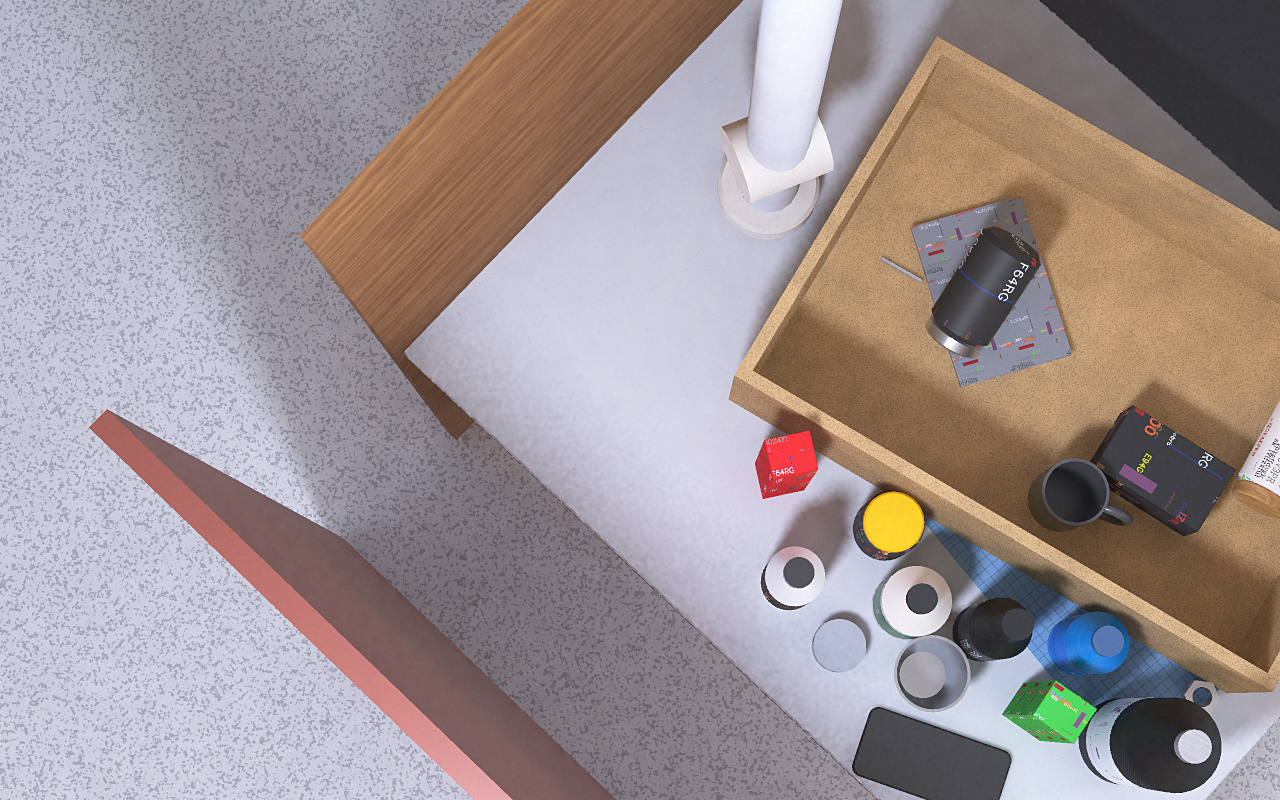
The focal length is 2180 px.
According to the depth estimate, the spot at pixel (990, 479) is 2.29 m from the camera.
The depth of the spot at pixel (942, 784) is 2.24 m.
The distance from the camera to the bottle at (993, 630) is 2.09 m.
